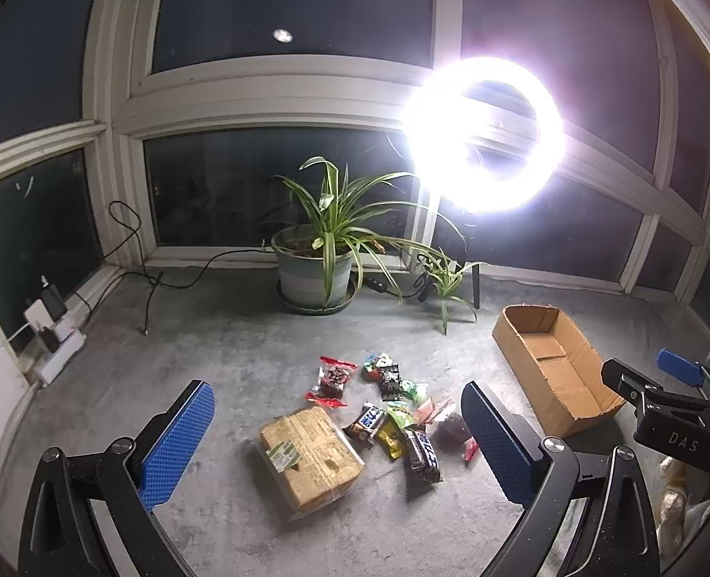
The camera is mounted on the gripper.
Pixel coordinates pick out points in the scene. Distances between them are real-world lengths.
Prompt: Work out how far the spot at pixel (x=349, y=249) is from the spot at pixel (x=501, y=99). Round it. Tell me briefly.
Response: My estimate is 45 cm.

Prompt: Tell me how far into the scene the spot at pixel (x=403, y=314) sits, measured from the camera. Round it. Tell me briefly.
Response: 56 cm, roughly.

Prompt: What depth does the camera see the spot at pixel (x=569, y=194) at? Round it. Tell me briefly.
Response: It's roughly 63 cm from the lens.

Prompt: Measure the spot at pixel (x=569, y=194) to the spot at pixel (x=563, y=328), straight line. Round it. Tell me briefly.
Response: 40 cm or so.

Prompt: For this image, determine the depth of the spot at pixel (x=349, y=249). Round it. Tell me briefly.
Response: Around 50 cm.

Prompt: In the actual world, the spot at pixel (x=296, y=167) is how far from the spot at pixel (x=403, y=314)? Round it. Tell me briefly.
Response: Just about 38 cm.

